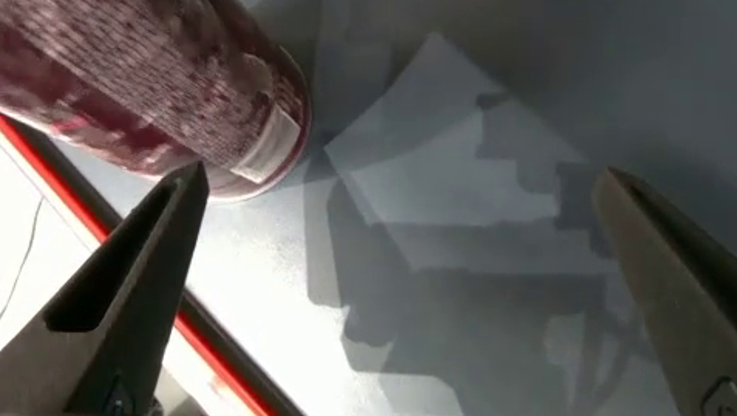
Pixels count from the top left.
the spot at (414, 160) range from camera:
20.4 centimetres
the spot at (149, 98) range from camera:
11.7 centimetres
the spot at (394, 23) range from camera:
21.1 centimetres
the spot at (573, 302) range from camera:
19.6 centimetres
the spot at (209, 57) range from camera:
12.5 centimetres
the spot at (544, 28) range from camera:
20.4 centimetres
